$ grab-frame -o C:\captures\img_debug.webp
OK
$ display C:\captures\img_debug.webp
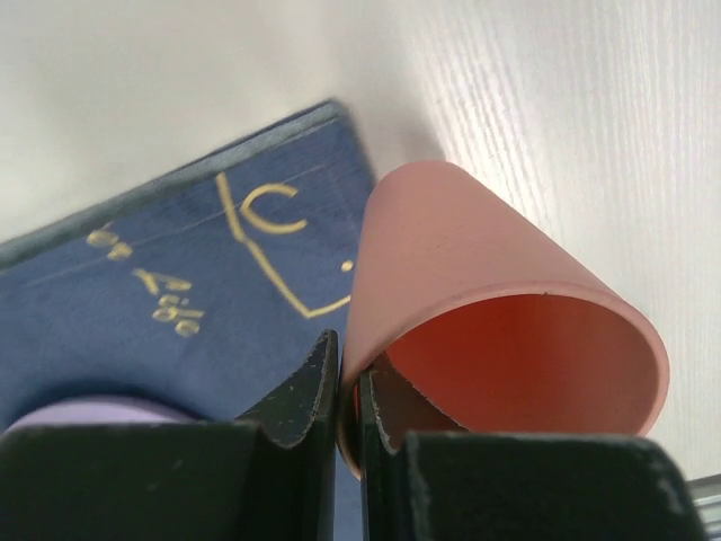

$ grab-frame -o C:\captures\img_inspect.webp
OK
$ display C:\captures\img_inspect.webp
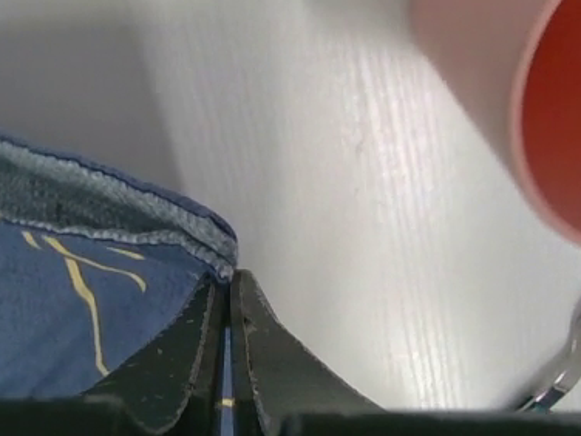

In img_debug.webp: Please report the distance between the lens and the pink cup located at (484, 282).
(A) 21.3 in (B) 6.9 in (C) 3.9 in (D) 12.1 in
C
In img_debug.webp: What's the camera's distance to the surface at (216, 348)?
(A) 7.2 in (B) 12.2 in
B
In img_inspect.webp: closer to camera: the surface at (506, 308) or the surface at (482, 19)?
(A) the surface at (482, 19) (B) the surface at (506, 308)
A
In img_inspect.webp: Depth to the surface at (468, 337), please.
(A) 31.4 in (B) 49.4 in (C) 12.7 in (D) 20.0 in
C
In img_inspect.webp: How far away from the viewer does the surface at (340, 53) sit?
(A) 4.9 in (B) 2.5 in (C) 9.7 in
C
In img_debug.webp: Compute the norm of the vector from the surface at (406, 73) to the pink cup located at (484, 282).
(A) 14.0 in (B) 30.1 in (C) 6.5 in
C
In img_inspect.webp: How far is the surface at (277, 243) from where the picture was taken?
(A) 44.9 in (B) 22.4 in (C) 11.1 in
C
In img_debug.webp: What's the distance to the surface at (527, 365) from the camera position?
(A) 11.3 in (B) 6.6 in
B
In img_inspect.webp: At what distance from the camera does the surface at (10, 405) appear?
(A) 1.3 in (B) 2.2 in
A
